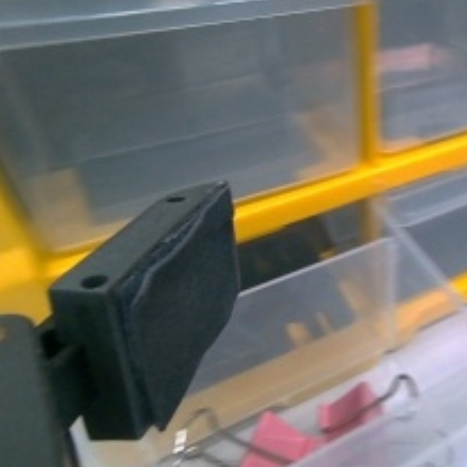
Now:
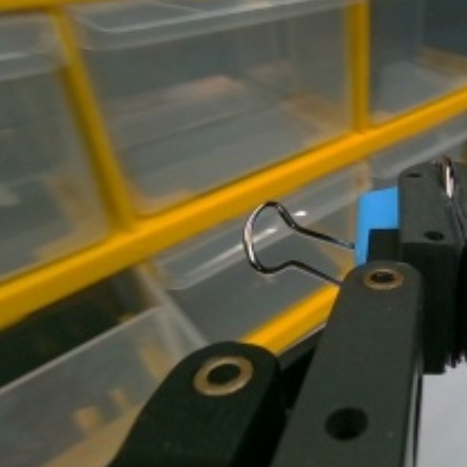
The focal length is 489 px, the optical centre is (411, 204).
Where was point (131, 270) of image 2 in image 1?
[365, 202]
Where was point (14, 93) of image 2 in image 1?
[321, 26]
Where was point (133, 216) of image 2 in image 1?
[376, 153]
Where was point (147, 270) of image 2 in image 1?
[378, 204]
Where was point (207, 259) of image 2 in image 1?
[425, 204]
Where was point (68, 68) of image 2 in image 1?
[363, 7]
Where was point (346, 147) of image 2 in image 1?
out of view
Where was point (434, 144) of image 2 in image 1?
out of view
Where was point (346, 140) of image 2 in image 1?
out of view
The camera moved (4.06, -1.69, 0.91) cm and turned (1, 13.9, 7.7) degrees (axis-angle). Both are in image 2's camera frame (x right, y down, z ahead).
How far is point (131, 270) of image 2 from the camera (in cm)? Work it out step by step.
Same point in image 1: (365, 202)
Lens distortion: small
Corrected for the turn = (365, 202) rotated by (-1, -13.9, -7.7) degrees = (241, 225)
Disparity in x = 241 - 131 = 110 px
Pixels from centre = 241 - 411 = -170 px
Depth = (focal length * move right - pixels from centre * move ahead) / disparity = (489 * 4.06 - (-170) * 0.91) / 110 = (1985.34 - (-154.7)) / 110 = 2140.04 / 110 = 19.5 cm
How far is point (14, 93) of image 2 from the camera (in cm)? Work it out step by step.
Same point in image 1: (321, 26)
Lens distortion: small
Corrected for the turn = (321, 26) rotated by (-1, -13.9, -7.7) degrees = (166, 44)
Disparity in x = 166 - 14 = 152 px
Pixels from centre = 166 - 411 = -245 px
Depth = (focal length * move right - pixels from centre * move ahead) / disparity = (489 * 4.06 - (-245) * 0.91) / 152 = (1985.34 - (-222.95)) / 152 = 2208.29 / 152 = 14.5 cm
